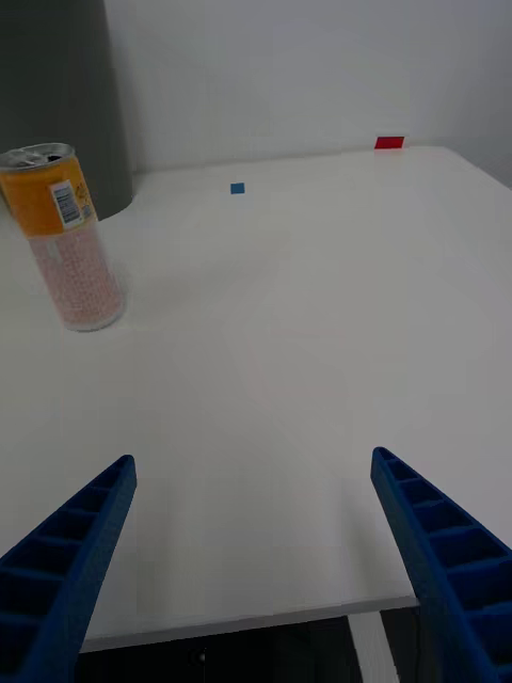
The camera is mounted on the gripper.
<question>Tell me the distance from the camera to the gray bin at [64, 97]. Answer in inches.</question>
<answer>16.5 in.</answer>
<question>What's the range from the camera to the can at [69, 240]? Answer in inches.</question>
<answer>11.4 in.</answer>
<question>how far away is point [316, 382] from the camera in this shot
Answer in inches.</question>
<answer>11.1 in.</answer>
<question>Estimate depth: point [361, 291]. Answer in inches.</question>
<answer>14.2 in.</answer>
